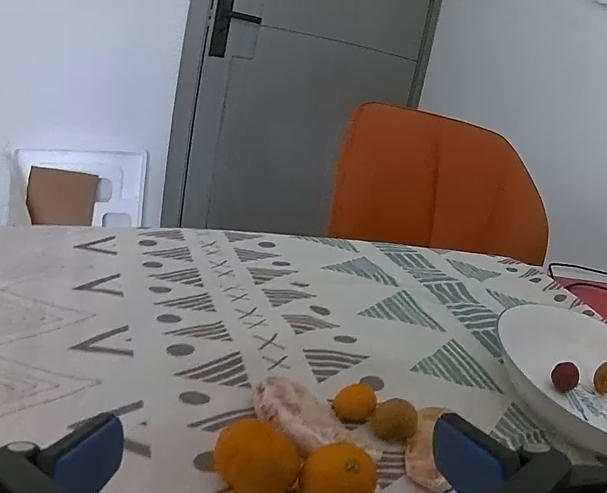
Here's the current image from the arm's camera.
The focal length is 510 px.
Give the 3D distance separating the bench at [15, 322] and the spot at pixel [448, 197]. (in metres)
0.788 m

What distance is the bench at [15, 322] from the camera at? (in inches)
12.3 in

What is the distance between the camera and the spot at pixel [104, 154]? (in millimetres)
1565 mm

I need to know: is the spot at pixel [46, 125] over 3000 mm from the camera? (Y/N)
N

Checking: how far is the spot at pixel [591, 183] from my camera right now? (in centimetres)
108.4 cm

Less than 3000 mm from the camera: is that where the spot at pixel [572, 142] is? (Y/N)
Y

